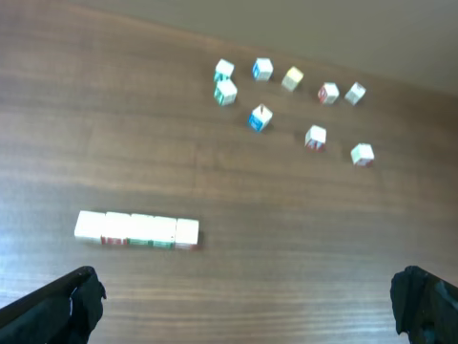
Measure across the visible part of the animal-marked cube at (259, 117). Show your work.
Actual size ≈ 4.3 cm
Edge pixels: (252, 127), (267, 108)
Size in the image = sqrt((267 - 252)^2 + (127 - 108)^2) = 24 px
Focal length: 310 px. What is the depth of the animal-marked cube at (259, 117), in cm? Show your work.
Depth = focal length * actual size / size in the image = 310 * 4.3 / 24 = 55.5 cm
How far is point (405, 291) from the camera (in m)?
0.094
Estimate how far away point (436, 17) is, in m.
0.650
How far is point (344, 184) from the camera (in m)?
0.586
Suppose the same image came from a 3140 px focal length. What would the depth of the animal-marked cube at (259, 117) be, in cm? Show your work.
Depth = focal length * actual size / size in the image = 3140 * 4.3 / 24 = 562.6 cm
